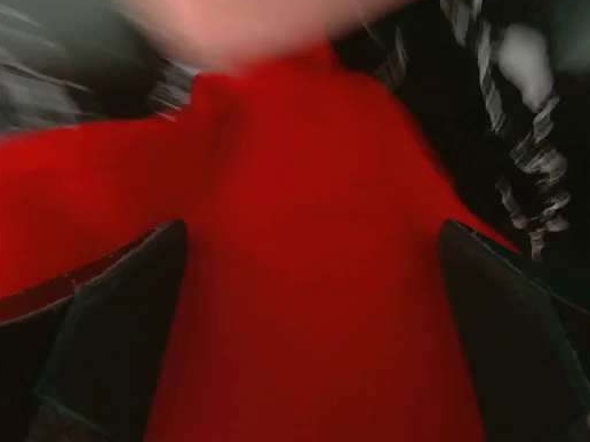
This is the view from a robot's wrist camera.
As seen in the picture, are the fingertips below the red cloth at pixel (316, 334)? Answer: no
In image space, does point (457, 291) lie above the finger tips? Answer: no
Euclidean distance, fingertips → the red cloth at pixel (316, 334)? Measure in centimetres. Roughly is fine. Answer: 3 centimetres
